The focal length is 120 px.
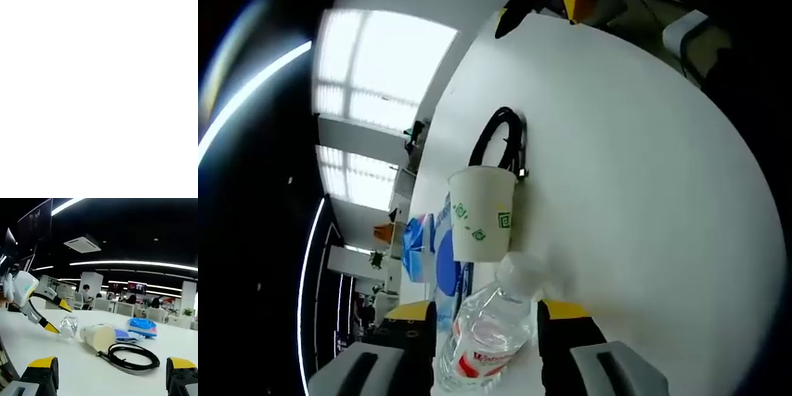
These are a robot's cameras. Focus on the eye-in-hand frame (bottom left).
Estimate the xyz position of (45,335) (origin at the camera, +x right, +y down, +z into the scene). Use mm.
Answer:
(-169, 114, 323)

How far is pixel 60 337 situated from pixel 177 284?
5.336m

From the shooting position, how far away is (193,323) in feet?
7.810

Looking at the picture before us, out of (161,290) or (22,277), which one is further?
(161,290)

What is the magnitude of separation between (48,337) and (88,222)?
10.049ft

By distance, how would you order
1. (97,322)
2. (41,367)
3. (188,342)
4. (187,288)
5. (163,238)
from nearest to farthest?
(41,367) → (188,342) → (97,322) → (163,238) → (187,288)

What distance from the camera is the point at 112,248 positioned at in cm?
372.4

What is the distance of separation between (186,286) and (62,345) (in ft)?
17.559

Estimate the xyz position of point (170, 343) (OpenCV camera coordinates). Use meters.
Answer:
(0.299, 0.193, 0.401)

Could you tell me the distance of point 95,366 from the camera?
206mm

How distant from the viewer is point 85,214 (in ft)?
7.583

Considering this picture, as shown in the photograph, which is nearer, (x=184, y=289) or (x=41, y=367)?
(x=41, y=367)

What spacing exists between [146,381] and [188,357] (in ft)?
0.730

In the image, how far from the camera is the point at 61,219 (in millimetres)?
2534

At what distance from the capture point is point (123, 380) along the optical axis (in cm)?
16.4

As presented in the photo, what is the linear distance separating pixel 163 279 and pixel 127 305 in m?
2.988

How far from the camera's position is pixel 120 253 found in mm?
3948

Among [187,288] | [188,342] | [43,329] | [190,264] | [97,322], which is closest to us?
[43,329]

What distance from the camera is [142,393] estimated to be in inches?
4.92

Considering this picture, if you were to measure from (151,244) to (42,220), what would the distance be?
309.4 cm

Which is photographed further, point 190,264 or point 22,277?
point 190,264

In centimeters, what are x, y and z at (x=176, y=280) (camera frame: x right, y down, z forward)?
(333.7, -79.7, 428.8)

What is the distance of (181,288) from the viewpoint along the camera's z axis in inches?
164.47
